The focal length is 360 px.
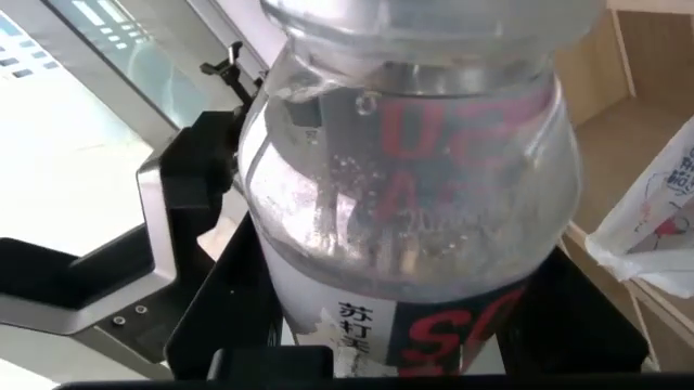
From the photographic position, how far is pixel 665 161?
0.543 meters

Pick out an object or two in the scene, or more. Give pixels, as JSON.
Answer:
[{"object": "clear water bottle", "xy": [424, 163]}]

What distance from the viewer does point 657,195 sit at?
540 mm

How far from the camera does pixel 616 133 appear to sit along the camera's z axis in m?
0.820

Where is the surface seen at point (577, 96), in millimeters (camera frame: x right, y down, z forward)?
(539, -229, 811)

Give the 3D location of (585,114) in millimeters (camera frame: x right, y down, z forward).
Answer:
(572, -194, 834)

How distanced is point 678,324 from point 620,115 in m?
0.518

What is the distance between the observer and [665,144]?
0.717 m

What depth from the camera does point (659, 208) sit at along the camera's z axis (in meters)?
0.559

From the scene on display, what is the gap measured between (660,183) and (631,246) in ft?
0.377

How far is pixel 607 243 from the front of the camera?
55.5 cm

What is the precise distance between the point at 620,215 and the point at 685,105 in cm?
43.3

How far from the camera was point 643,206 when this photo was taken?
0.543m

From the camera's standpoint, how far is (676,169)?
1.764 ft
